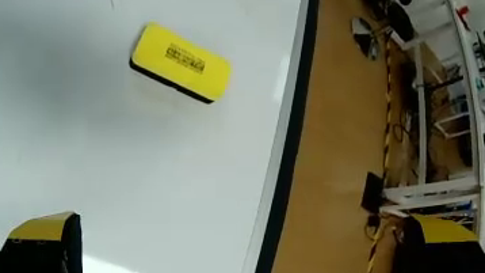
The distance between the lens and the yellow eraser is 29 centimeters.
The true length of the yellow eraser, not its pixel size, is 11 centimeters.
